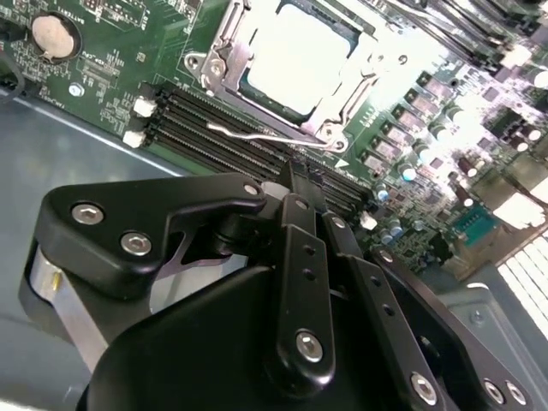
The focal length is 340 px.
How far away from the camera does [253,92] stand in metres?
0.183

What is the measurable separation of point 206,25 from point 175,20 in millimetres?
15

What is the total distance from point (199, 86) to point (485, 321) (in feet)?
0.659

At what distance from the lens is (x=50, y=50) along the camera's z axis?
173 millimetres

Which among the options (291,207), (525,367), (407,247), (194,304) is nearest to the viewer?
(194,304)

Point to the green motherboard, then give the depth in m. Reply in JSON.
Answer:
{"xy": [112, 60], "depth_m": 0.180}

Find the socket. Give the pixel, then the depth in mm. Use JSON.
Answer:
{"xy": [294, 73], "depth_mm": 173}

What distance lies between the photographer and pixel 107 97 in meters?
0.191

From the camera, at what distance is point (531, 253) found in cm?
19.0

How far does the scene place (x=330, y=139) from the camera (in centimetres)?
19.5

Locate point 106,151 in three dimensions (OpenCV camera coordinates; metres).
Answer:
(-0.095, -0.030, 0.194)

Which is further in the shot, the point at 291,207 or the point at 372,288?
the point at 291,207

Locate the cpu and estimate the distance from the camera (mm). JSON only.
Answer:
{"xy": [300, 53], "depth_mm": 167}

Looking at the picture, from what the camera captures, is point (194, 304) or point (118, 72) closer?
point (194, 304)

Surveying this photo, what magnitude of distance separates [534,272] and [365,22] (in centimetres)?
16.1

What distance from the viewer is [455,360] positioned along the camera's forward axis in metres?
0.085

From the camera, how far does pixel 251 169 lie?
0.695ft

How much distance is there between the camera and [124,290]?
0.069 meters

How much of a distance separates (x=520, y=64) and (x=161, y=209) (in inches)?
6.84

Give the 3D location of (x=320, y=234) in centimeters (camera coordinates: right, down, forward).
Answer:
(1.7, 1.1, 11.8)
